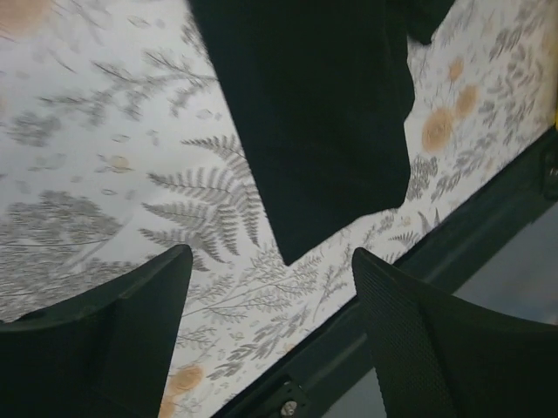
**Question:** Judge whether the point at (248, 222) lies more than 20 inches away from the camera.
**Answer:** No.

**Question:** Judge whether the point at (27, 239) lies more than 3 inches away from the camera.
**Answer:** Yes.

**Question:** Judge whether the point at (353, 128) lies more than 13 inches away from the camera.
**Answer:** No.

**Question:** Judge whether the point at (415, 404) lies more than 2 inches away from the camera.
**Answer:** Yes.

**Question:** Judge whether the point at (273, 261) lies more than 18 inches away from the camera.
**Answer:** No.

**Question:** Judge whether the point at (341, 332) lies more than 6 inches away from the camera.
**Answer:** Yes.

